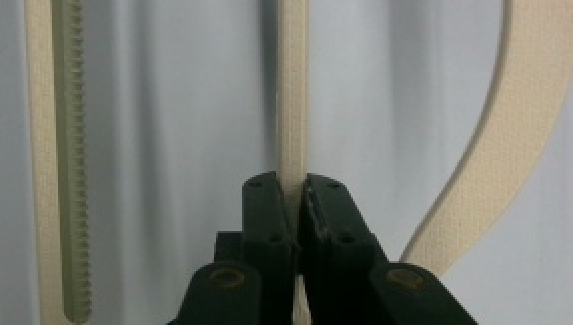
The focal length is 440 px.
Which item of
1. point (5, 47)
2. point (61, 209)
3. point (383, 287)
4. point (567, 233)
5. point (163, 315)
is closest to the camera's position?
point (383, 287)

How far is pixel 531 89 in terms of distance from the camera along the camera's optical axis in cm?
8.9

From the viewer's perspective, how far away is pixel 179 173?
139 mm

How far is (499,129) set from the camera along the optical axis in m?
0.089

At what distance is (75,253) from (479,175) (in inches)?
3.32

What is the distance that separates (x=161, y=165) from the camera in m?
0.136

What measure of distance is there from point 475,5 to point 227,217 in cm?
14.0

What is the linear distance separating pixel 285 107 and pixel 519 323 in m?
0.189

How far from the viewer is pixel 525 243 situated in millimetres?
213

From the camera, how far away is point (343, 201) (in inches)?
3.26

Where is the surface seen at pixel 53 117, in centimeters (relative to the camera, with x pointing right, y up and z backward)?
(-4.5, 0.9, -8.2)

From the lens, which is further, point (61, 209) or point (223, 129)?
point (223, 129)

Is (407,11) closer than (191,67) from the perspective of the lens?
No

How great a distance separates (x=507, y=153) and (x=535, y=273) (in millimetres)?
158

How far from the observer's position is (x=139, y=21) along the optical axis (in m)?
0.132

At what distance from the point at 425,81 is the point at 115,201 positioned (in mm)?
129

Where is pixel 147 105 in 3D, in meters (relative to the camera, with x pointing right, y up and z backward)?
(-0.044, 0.018, -0.134)

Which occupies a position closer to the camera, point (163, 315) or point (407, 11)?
point (163, 315)

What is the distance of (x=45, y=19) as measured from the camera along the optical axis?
80mm

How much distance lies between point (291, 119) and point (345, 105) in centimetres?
8.1

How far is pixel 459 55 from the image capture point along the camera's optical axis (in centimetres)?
19.1

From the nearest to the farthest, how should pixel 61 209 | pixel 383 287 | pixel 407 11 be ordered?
pixel 383 287
pixel 61 209
pixel 407 11

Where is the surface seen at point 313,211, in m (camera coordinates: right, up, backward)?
(0.005, -0.009, -0.082)
